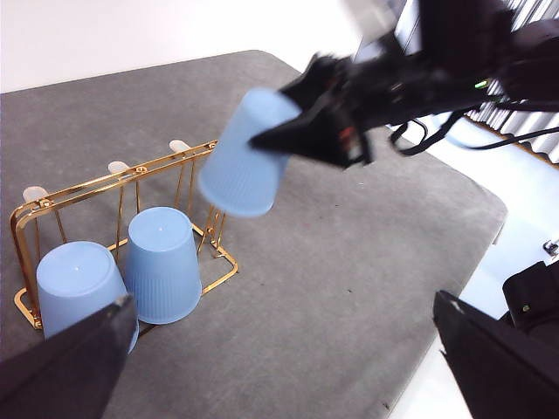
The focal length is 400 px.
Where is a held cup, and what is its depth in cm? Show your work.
Location: (244, 157)
Opposite edges: (224, 212), (282, 95)
Size in pixels = √((282 - 224)² + (212 - 95)²) = 131 px
True size ≈ 11.9 cm
Distance from the camera = focal length · true size / size in pixels = 400 · 11.9 / 131 = 36.3 cm
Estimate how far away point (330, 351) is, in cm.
50.0
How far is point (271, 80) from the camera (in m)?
1.043
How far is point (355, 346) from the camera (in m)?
0.516
